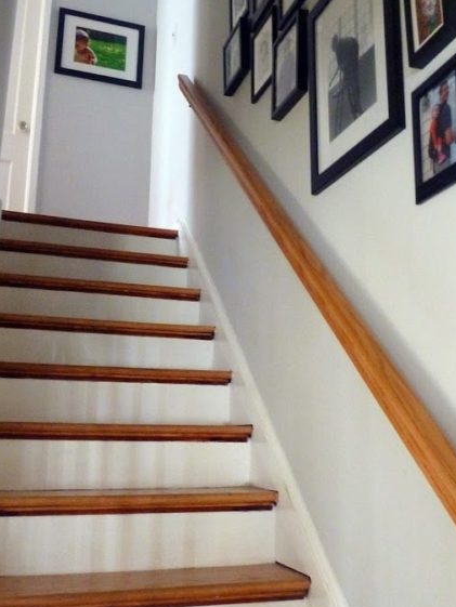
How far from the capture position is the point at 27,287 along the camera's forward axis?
2.61 meters

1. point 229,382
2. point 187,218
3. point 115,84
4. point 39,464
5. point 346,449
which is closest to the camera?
point 346,449

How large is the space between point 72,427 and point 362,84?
1259mm

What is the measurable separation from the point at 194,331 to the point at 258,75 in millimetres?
984

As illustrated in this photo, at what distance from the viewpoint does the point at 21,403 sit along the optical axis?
2.14m

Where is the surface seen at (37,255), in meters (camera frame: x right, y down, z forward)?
(-0.81, -0.20, 2.84)

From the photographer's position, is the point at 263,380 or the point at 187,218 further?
the point at 187,218

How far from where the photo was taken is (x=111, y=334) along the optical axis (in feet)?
8.05

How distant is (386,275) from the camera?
56.1 inches

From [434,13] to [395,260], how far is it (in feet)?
1.61

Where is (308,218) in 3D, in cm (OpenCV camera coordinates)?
(23, -25, 187)

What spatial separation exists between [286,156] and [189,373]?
0.82m

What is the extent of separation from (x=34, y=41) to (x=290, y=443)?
3801 millimetres

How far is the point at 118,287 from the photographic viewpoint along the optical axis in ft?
8.86

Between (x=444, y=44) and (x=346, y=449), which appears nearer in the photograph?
(x=444, y=44)

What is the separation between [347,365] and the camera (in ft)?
5.12

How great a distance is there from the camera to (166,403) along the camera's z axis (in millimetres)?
2272

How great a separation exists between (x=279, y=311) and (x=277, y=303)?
0.12 ft

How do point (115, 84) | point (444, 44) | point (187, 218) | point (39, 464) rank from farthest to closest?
1. point (115, 84)
2. point (187, 218)
3. point (39, 464)
4. point (444, 44)

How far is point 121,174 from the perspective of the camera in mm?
4608

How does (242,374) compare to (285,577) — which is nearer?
(285,577)

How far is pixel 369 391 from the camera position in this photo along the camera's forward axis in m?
1.38

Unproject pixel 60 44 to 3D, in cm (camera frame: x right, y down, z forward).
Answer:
(-116, -179, 461)
